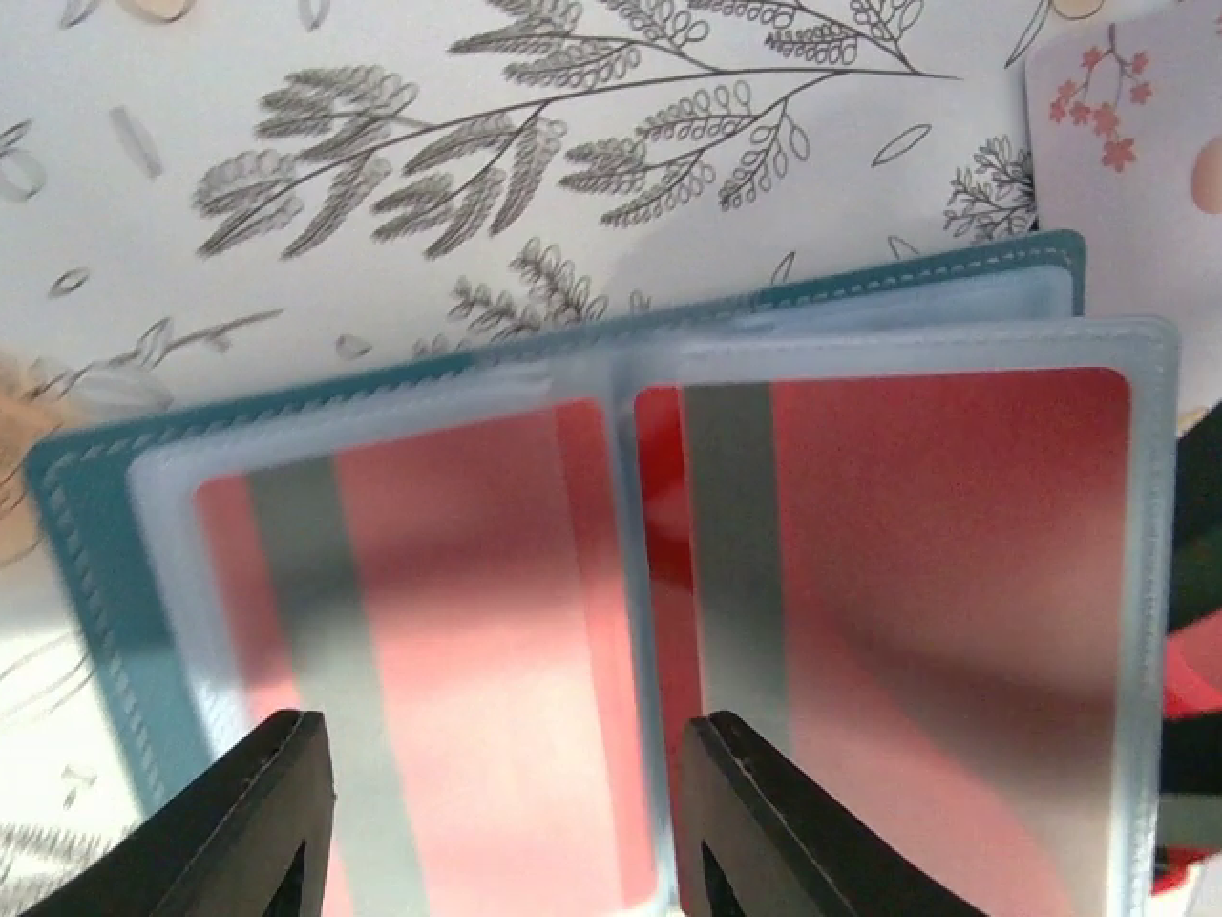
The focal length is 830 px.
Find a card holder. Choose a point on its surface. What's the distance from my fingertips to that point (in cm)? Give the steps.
Where the fingertips would meet: pixel (510, 755), depth: about 9.5 cm
Card holder: pixel (363, 549), depth: about 10.8 cm
Ahead = object depth - fingertip depth = 10.8 - 9.5 = 1.3 cm
Right of the fingertips: about -1.9 cm
Down from the fingertips: about -2.2 cm
Straight-line distance = sqrt(ahead^2 + right^2 + down^2) = sqrt(1.3^2 + (-1.9)^2 + (-2.2)^2) = 3.2 cm
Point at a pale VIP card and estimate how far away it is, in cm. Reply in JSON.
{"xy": [1161, 90], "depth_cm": 13.2}
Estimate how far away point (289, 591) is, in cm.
10.7
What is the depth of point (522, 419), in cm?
10.8
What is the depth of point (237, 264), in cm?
10.7
